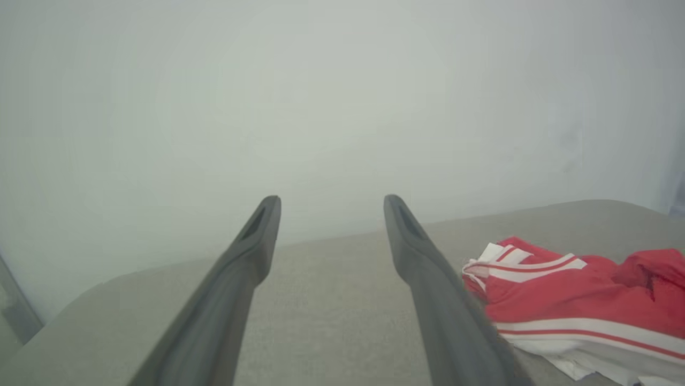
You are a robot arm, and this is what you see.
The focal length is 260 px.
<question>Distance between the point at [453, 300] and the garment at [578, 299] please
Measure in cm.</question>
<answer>26.1 centimetres.</answer>
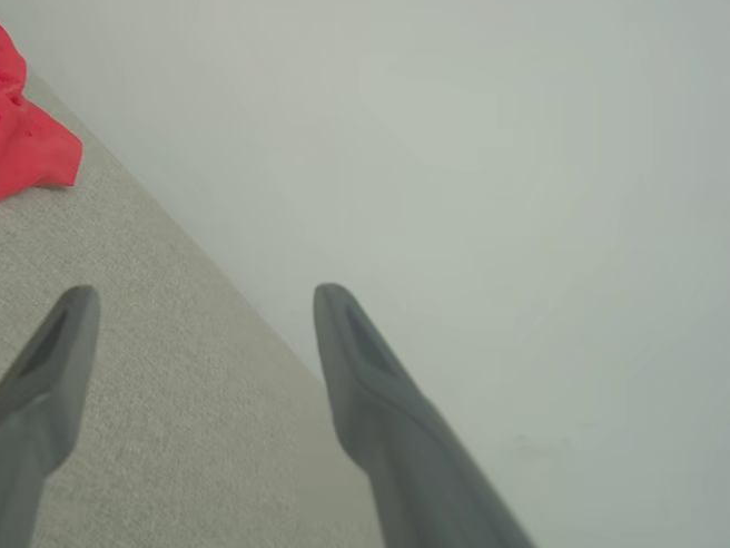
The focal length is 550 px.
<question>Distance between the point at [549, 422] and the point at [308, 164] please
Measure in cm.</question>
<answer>54.7 centimetres.</answer>
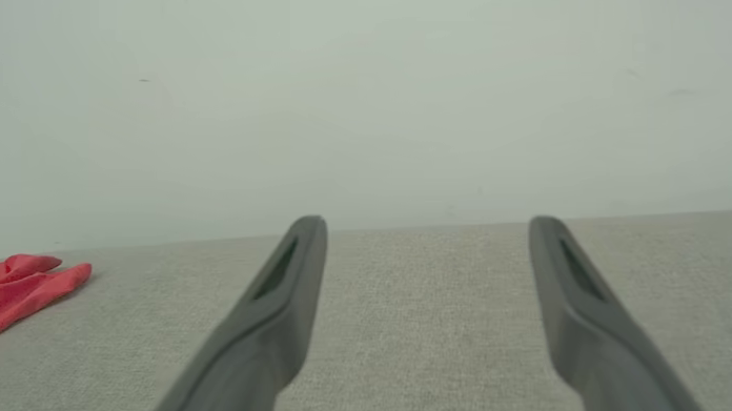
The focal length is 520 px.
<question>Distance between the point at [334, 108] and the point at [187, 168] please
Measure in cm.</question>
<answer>24.3 centimetres.</answer>
